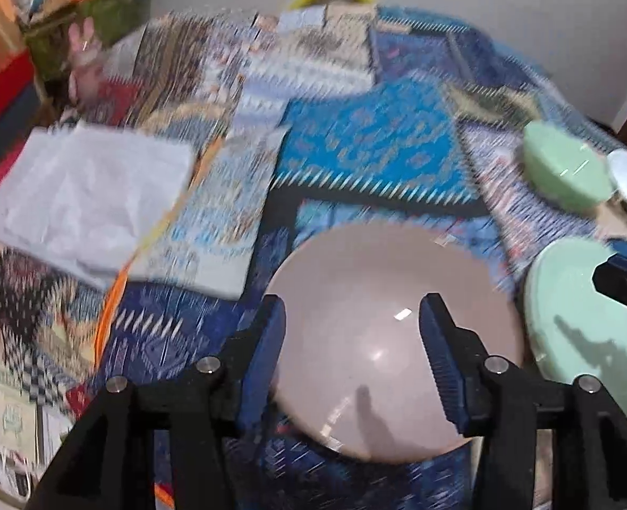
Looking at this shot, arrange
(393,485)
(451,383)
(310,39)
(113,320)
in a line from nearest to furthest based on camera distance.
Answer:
(451,383)
(393,485)
(113,320)
(310,39)

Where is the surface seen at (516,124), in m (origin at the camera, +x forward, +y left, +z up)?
(0.463, -0.357, 0.227)

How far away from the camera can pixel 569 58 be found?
3.879 feet

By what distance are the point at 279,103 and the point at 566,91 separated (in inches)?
78.17

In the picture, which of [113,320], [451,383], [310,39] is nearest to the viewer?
[451,383]

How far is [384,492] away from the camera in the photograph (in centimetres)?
16.9

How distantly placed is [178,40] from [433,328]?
2.885 ft

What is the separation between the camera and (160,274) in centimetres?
25.7

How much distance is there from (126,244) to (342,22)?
0.680 m

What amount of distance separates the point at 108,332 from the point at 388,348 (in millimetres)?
227

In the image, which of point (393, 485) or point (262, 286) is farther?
point (262, 286)

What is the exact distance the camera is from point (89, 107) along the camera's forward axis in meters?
0.636

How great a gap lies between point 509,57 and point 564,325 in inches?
28.70

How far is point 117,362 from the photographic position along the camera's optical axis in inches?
8.55

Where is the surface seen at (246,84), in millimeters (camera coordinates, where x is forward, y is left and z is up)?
(489, 121, 281)

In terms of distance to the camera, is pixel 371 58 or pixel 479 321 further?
pixel 371 58

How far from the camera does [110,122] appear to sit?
0.614 meters

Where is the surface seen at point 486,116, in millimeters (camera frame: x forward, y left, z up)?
(422, -266, 213)

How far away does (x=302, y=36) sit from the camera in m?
0.628

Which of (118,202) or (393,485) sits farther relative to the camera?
(118,202)

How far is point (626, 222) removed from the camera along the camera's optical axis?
11.95 inches

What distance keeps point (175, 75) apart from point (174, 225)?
0.581 m

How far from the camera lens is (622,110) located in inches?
53.39
